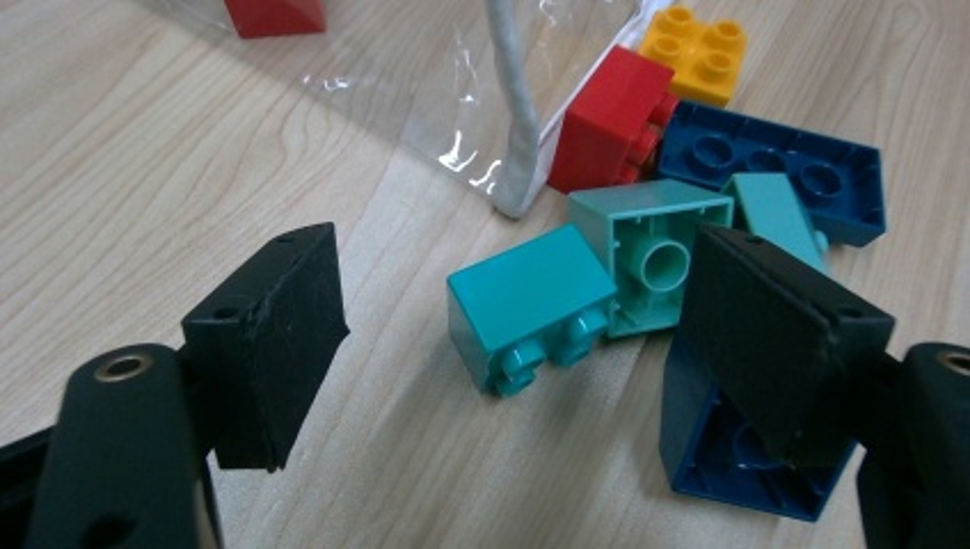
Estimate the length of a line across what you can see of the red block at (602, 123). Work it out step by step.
Real span ≈ 2.4 cm
Opposite edges: (568, 107), (653, 147)
Apparent span = √((653 − 568)² + (147 − 107)²) = 94 px
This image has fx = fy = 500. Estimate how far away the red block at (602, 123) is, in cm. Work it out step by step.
Distance from the camera = focal length × real span ÷ apparent span = 500 × 2.4 ÷ 94 = 12.8 cm
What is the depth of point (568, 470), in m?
0.118
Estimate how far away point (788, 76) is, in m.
0.184
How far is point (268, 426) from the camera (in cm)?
7.5
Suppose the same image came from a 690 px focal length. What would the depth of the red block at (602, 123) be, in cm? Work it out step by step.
Distance from the camera = focal length × real span ÷ apparent span = 690 × 2.4 ÷ 94 = 17.6 cm
